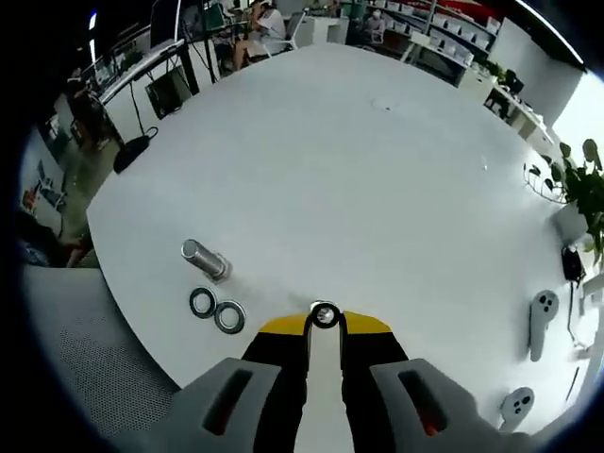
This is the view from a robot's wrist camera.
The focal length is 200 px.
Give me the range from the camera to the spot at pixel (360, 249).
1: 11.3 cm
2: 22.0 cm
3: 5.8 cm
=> 2: 22.0 cm
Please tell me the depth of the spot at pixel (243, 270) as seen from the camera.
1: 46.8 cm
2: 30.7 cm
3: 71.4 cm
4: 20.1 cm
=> 4: 20.1 cm
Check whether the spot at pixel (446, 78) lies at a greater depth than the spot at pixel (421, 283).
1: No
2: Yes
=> 2: Yes
